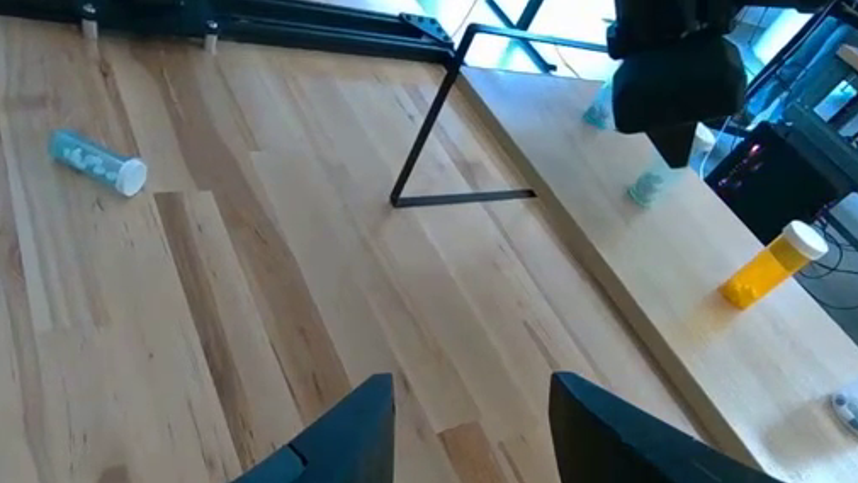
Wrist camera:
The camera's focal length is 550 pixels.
50 centimeters forward along the gripper axis — would that still leave it short of the light blue bottle located at column 118, row 170? Reply YES or NO.
Answer:
NO.
In order to align with the light blue bottle located at column 118, row 170, should the arm translate left or right?
Answer:
left
How much more forward travel do the fingers need to be level with the white cap located at column 801, row 233? Use centimeters.
Answer:
22.6
